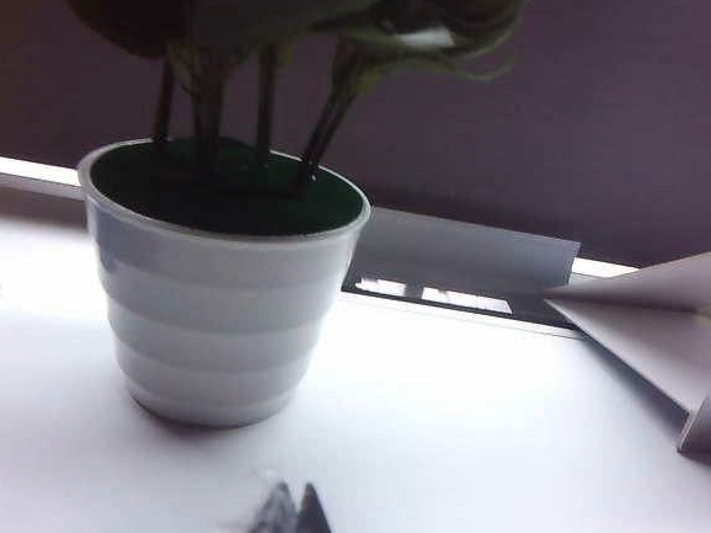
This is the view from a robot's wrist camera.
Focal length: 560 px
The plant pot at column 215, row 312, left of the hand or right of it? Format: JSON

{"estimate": "left"}

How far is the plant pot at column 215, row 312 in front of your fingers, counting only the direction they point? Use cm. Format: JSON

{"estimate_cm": 17.5}

